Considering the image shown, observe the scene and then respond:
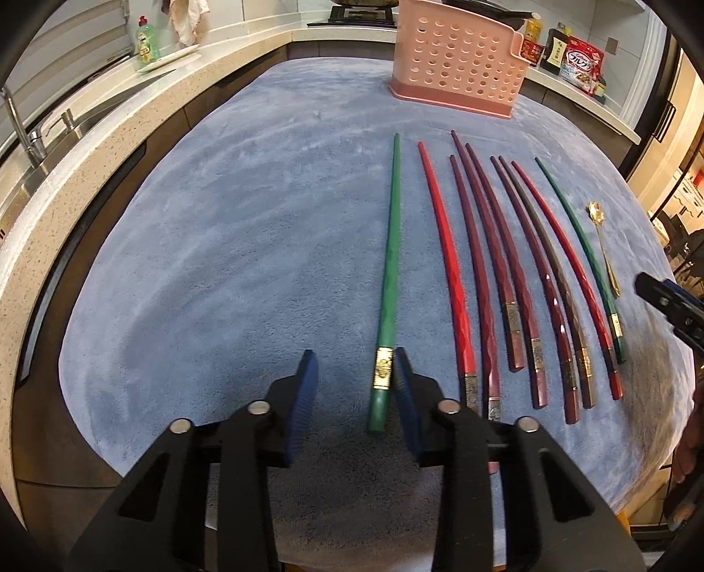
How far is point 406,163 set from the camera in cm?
20.2

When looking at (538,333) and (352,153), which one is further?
(352,153)

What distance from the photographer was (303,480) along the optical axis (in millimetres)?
94

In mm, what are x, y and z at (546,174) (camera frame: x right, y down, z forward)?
(213, -122, 222)

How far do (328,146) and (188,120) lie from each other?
27.5 centimetres

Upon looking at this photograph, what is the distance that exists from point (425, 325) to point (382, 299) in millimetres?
26

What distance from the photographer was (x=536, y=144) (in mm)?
263

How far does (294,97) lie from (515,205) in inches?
11.13

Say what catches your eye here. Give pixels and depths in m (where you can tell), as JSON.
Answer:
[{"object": "green chopstick", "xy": [388, 281], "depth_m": 0.143}, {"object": "blue cloth", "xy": [242, 219], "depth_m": 0.163}, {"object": "dish soap bottle", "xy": [147, 42]}, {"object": "pink perforated holder", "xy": [457, 61]}, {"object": "stone counter", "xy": [88, 145]}]

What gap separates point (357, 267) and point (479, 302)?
0.235ft

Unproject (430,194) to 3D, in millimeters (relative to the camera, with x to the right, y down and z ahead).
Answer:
(56, -66, 183)

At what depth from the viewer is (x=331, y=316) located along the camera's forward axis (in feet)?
0.44

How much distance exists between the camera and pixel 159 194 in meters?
0.18

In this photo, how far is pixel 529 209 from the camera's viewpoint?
0.18 meters

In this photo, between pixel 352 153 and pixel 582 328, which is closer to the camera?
pixel 582 328

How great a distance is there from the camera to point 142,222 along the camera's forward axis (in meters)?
0.16

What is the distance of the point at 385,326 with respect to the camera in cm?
13.1

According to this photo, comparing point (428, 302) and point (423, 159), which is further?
point (423, 159)
